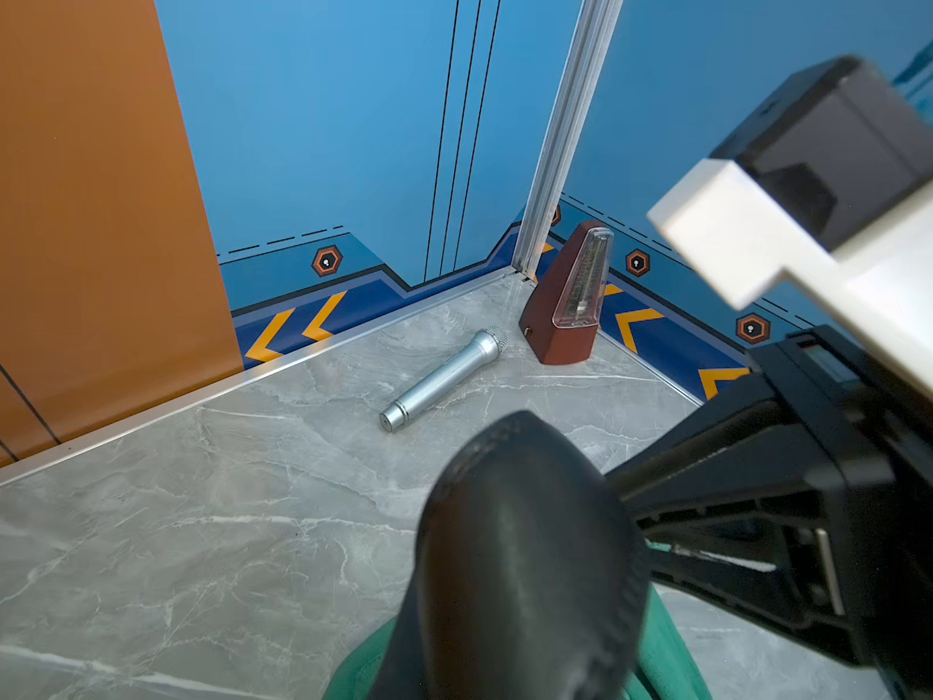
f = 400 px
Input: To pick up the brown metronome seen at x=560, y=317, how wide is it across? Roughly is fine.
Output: 99 mm
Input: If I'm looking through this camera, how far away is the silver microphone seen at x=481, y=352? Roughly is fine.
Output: 583 mm
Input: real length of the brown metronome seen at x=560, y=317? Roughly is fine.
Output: 209 mm
